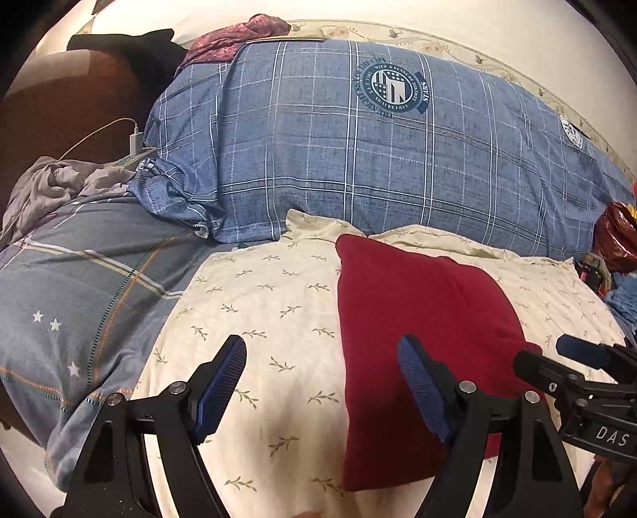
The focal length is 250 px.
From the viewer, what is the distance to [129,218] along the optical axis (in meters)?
0.305

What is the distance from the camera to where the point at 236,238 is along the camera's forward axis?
1.511ft

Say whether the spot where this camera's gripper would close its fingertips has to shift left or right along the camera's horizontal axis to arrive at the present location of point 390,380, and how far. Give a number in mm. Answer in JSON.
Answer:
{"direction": "right", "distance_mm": 47}

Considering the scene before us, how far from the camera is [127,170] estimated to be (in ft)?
1.121

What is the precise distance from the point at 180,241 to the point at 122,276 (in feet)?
0.439

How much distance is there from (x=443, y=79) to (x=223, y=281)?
56.6cm

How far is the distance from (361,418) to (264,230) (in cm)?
39.0

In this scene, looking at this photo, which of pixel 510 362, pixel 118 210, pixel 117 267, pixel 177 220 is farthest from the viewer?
pixel 177 220

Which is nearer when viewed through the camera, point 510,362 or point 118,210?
point 510,362

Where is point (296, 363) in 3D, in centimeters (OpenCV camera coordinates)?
(-2.3, 8.5, 21.5)

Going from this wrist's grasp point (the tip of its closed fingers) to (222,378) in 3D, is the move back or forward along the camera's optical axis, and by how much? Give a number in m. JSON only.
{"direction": "back", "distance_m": 0.047}

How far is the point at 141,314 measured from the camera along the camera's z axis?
264 millimetres

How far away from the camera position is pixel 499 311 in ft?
0.630

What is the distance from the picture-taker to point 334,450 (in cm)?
14.9

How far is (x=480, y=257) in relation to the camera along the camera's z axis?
0.423 meters

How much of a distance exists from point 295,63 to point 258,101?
0.112 m

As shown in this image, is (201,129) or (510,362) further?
(201,129)

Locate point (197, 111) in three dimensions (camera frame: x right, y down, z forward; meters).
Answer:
(-0.255, -0.328, 0.388)

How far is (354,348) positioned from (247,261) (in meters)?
0.241

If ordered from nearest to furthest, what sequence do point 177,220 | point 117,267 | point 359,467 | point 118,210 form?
point 359,467
point 117,267
point 118,210
point 177,220

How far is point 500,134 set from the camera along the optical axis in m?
0.364

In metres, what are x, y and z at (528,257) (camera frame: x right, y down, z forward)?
(0.488, -0.030, 0.426)

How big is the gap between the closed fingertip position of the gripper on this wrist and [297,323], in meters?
0.133

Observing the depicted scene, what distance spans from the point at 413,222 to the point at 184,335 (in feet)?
1.350

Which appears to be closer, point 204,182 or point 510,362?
point 510,362

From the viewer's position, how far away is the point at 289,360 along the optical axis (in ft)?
0.715

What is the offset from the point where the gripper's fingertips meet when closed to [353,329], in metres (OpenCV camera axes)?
(0.026, 0.012, 0.060)
